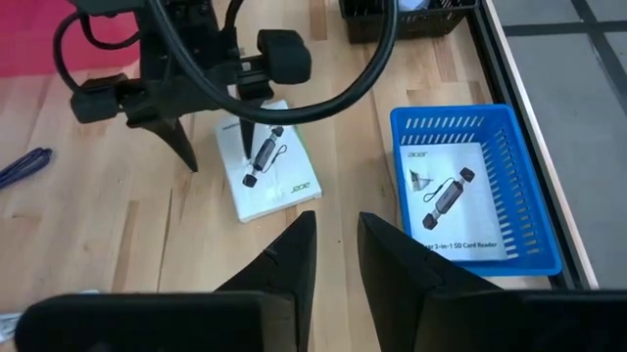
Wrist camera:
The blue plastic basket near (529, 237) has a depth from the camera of 26.4 cm.
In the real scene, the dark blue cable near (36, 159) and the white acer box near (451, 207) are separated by 43.8 cm, point to point.
